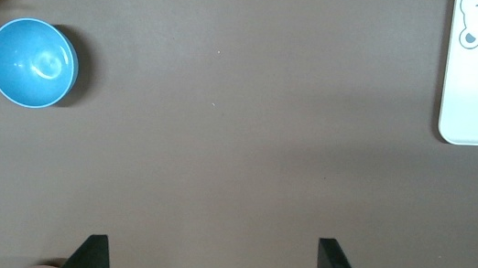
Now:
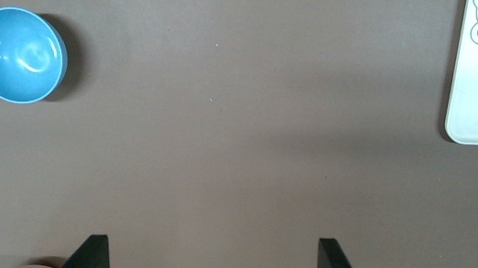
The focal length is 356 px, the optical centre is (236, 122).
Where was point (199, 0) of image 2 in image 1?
[201, 10]
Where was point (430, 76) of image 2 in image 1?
[423, 79]
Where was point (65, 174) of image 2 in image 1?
[74, 176]
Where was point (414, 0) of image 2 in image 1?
[404, 8]
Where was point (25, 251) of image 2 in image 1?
[34, 253]
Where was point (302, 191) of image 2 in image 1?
[302, 192]
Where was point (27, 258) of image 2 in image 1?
[35, 259]
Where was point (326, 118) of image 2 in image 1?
[323, 121]
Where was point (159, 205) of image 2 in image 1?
[164, 206]
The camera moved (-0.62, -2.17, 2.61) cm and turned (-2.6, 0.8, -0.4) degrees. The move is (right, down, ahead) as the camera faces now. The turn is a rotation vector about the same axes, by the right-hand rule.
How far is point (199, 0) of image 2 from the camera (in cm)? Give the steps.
Same point in image 1: (201, 10)
Lens distortion: small
Corrected for the turn = (201, 10) rotated by (2.6, -0.8, 0.4) degrees = (196, -8)
Shift in y = -8 - 0 = -8 px, too small to triangulate
Estimated depth ≈ 53.0 cm
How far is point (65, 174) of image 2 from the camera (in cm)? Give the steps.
Same point in image 1: (74, 176)
Lens distortion: small
Corrected for the turn = (74, 176) rotated by (2.6, -0.8, 0.4) degrees = (69, 159)
Shift in y = 159 - 174 = -15 px
Pixels from centre = 159 - 122 = 37 px
Depth = (focal length · move down - pixels from centre · move ahead) / shift = (356 · (-2.17) - 37 · 2.61) / (-15) = (-772.52 - 96.57) / (-15) = -869.09 / (-15) = 57.9 cm
